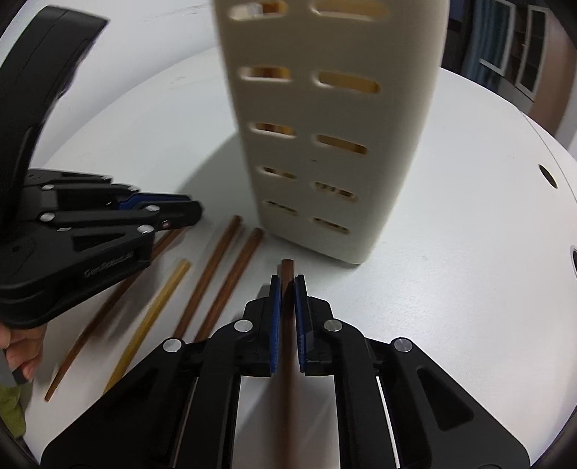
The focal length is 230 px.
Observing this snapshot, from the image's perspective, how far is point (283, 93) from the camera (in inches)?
2.51

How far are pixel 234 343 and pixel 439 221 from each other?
0.535 feet

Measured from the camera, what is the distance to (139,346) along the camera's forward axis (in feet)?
0.353

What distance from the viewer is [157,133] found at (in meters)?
0.238

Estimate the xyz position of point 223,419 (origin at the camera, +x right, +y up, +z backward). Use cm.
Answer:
(-1.5, -4.5, -4.0)

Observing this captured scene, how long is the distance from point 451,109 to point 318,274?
37.1cm

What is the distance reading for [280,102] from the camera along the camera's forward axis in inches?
2.62

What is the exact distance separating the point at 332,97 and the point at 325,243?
7.8cm

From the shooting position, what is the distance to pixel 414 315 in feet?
0.371

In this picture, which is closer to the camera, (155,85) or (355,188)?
(355,188)

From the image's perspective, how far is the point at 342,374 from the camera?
56 millimetres

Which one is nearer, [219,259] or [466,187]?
[219,259]

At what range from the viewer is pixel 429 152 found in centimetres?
19.5

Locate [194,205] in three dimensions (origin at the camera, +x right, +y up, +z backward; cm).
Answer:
(-5.8, 1.8, -13.3)

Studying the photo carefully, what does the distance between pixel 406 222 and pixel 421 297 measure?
57 mm

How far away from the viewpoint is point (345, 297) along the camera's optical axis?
12.3 cm

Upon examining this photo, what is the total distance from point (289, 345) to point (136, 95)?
1.876 feet

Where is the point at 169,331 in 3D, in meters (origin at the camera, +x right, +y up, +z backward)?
(-0.071, -0.058, -0.115)

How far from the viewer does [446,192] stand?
0.539 ft

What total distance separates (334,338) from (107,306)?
0.508ft

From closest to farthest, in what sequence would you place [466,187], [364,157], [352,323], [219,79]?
[364,157]
[352,323]
[466,187]
[219,79]

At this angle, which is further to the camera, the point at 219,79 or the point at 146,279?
the point at 219,79

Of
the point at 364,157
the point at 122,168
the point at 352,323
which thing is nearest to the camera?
the point at 364,157
